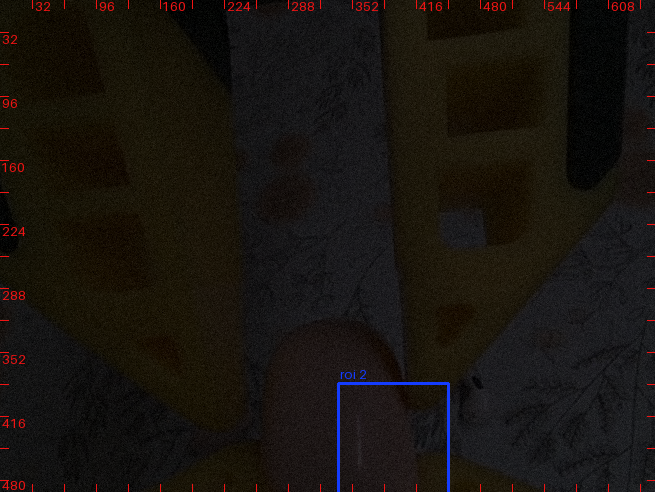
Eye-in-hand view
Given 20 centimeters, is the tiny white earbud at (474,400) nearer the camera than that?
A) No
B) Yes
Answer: A
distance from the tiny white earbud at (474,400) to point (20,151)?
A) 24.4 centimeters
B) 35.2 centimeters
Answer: A
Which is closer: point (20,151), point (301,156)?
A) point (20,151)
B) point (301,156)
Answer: A
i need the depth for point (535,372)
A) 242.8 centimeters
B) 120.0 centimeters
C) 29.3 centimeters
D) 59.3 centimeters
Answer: C
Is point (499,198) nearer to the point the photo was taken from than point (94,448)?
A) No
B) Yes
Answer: B
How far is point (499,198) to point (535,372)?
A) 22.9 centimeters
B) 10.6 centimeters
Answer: A
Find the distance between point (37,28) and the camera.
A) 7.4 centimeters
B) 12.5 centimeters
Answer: A
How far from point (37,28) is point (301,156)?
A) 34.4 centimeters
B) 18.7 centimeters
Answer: A
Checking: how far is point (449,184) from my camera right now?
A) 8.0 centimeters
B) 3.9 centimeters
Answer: A
